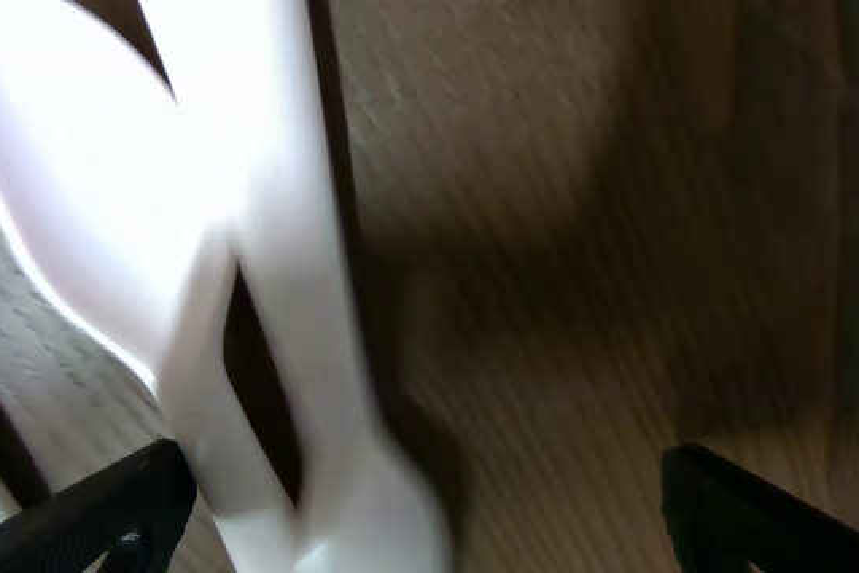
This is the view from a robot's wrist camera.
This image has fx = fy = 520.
Figure out the distance from the fingertips to the white spoon at pixel [101, 190]. [cm] Answer in a sentence.
Measured at the fingertips, my distance to the white spoon at pixel [101, 190] is 7cm.
